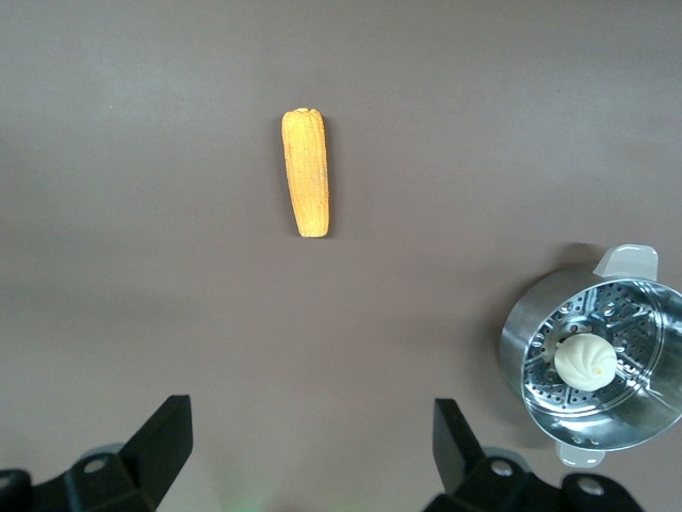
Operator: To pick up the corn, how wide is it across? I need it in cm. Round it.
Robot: 5 cm
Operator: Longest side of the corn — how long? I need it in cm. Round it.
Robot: 15 cm
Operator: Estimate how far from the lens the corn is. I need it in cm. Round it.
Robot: 48 cm
